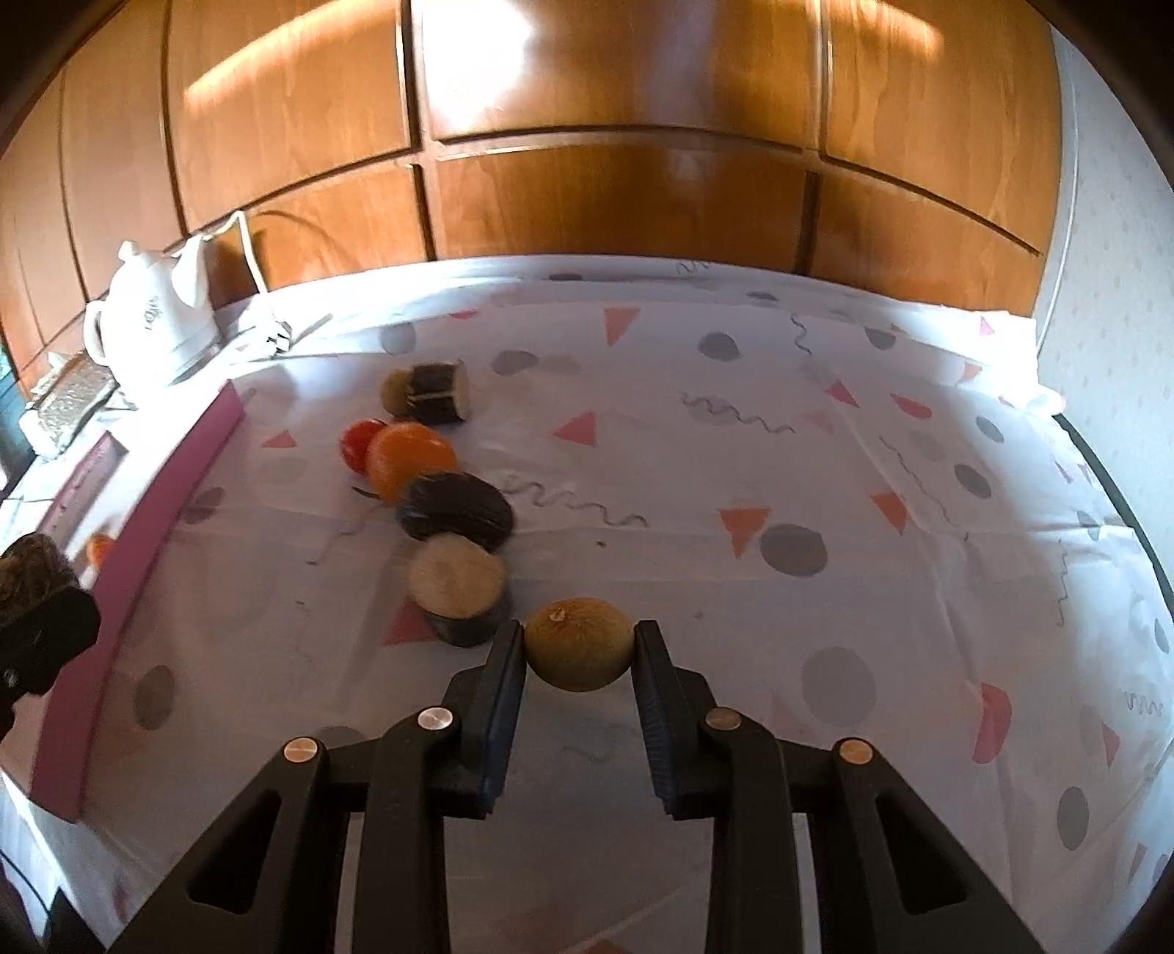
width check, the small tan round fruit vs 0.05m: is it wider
nope
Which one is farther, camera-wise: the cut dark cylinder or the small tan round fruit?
The cut dark cylinder, by depth.
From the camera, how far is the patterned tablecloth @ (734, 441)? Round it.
About 0.23m.
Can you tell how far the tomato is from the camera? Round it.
Roughly 0.20m.
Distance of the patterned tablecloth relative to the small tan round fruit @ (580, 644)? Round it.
It comes to 0.16m.
